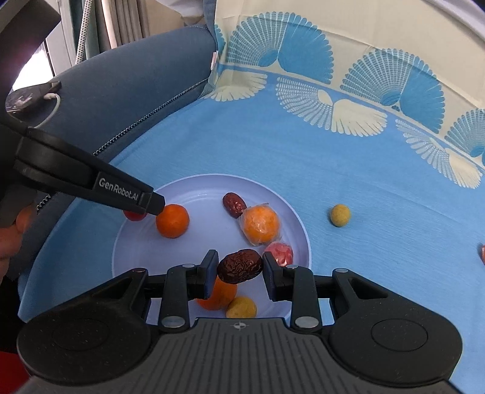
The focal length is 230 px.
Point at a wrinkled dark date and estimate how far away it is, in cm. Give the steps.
Position in the image: (241, 265)
Edges: (234, 252), (245, 280)
Apparent size = sqrt((245 - 234)^2 + (280 - 252)^2) = 30 px
Real size ≈ 1.8 cm
Distance from the camera = focal length * real size / apparent size = 230 * 1.8 / 30 = 13.8 cm
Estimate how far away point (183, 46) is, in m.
0.392
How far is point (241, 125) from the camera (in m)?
0.395
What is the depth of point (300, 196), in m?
0.285
